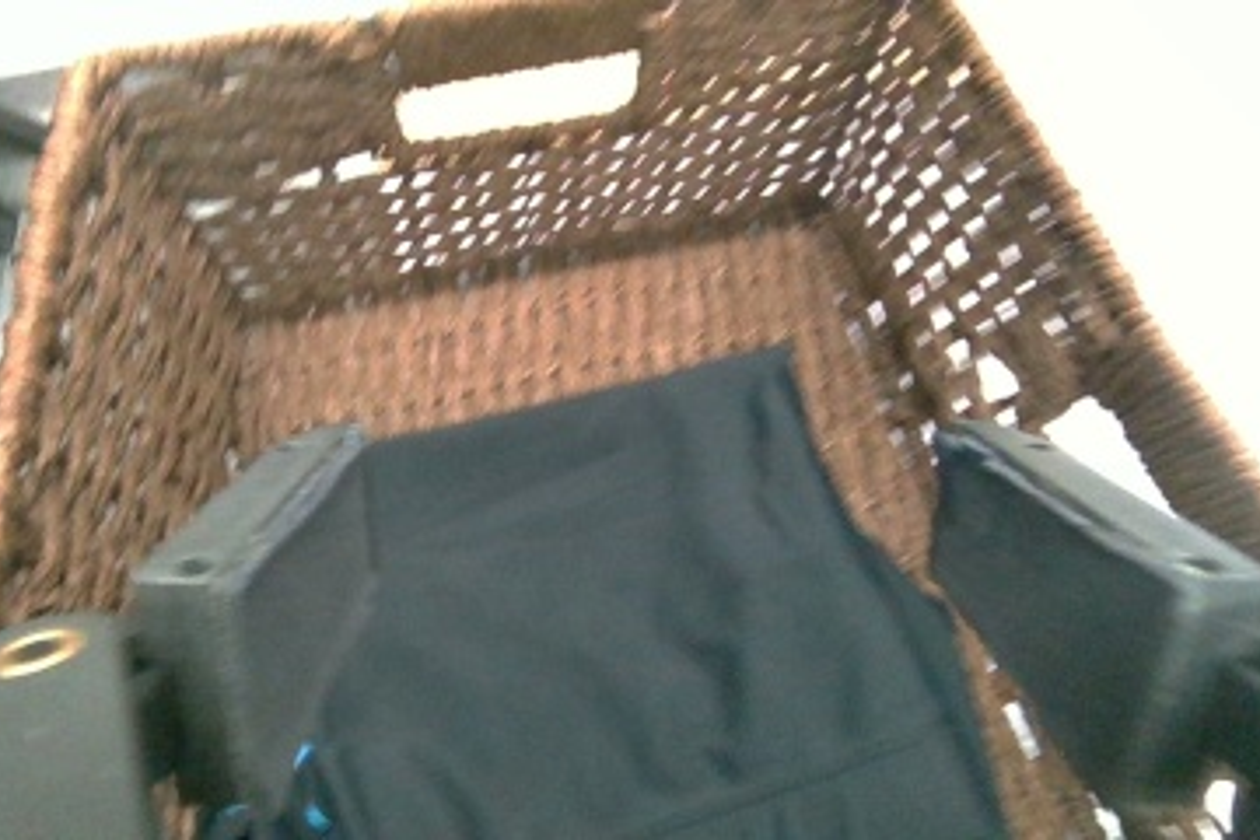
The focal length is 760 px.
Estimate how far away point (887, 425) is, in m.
0.282
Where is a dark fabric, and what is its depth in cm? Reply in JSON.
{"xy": [652, 659], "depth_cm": 24.2}
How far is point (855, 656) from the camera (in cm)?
24.0
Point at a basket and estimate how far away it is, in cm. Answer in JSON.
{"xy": [813, 201], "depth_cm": 32.5}
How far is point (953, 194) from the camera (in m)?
0.237
